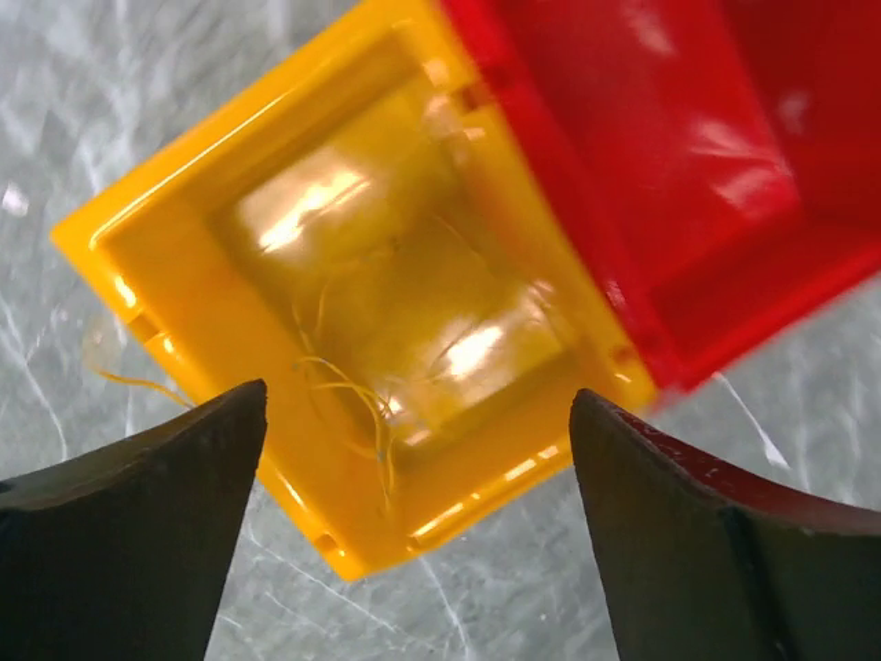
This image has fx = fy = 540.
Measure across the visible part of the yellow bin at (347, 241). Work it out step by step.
Actual size: about 16.9 cm
Edges: (229, 102), (516, 494)
Size in pixels = sqrt((516 - 229)^2 + (494 - 102)^2) = 486 px
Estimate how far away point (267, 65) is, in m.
0.207
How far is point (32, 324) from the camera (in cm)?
22.7
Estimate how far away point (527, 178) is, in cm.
15.1
